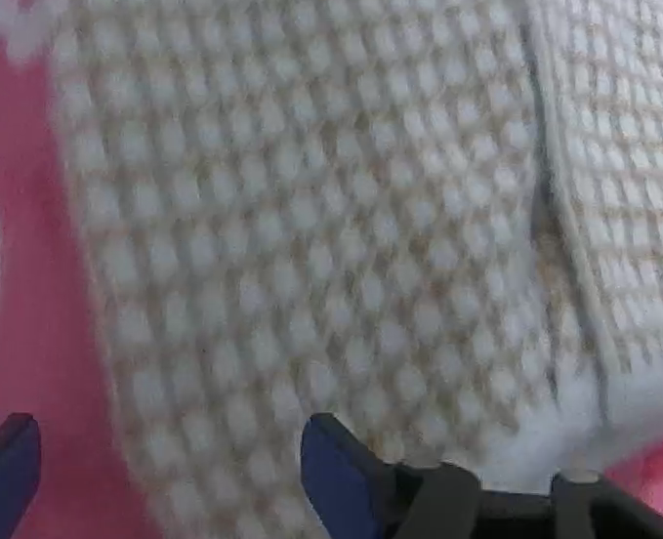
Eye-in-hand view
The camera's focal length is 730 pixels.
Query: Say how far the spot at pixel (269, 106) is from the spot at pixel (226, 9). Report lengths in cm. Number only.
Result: 3.4
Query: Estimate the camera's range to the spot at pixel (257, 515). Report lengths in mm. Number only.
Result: 195
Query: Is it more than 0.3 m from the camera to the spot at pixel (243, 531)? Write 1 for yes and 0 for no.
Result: 0
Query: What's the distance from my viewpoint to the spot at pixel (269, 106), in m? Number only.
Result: 0.212
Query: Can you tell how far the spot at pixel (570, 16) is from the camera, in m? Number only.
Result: 0.258
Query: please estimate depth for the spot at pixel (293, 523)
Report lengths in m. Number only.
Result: 0.198
